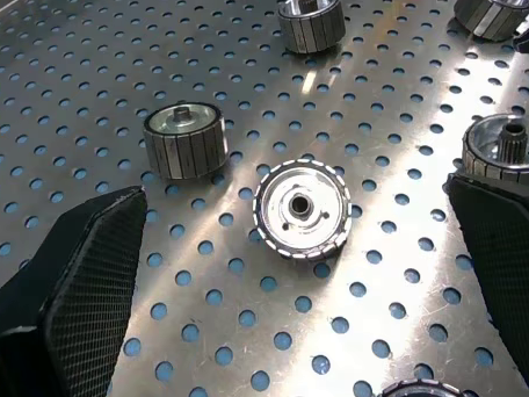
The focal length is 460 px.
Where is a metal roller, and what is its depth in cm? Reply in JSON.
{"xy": [183, 134], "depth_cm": 21.6}
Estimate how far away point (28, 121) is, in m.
0.282
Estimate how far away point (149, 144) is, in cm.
22.6
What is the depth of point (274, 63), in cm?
29.9
